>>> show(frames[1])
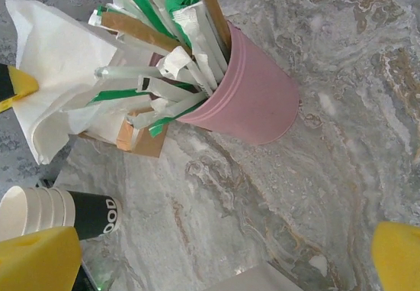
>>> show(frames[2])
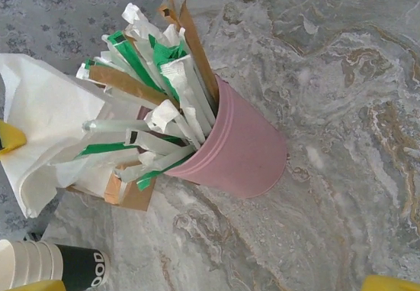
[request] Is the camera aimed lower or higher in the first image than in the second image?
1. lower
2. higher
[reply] 1
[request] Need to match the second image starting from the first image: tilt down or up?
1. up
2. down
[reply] 1
